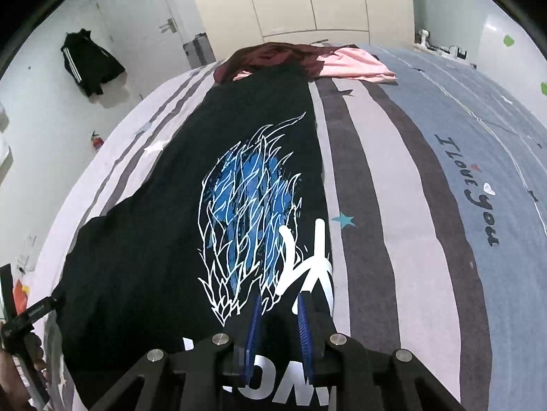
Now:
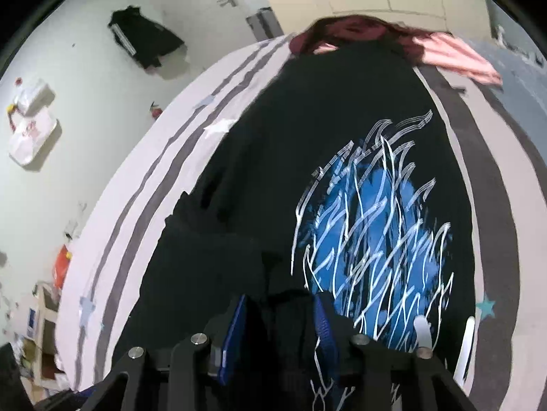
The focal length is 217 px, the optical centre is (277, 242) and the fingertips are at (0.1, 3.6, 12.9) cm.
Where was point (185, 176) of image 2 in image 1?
[130, 186]
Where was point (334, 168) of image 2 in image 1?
[226, 158]
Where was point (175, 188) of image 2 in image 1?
[123, 196]
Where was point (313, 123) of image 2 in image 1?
[219, 135]
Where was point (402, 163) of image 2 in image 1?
[271, 148]
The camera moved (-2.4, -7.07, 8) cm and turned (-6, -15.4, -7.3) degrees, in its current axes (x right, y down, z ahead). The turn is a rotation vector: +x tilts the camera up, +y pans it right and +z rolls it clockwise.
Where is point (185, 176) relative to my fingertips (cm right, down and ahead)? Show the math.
Same point in image 1: (130, 186)
Lens distortion: too large to triangulate
Estimated depth ≈ 27.9 cm
Right of the camera ≈ -13.3 cm
Down from the camera ≈ -9.4 cm
Offset = (right, down, depth) − fingertips = (-13.3, -9.4, 27.9) − (0.1, 3.6, 12.9) = (-13.4, -13.0, 15.0) cm
Would closing now pinch that exact spot? no
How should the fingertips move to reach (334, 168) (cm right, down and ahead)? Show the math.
Same point in image 1: (226, 158)
Lens distortion: too large to triangulate
Estimated depth ≈ 15.4 cm
Right of the camera ≈ 4.3 cm
Down from the camera ≈ -5.6 cm
Offset = (right, down, depth) − fingertips = (4.3, -5.6, 15.4) − (0.1, 3.6, 12.9) = (4.2, -9.2, 2.5) cm
Would closing now pinch that exact spot? no
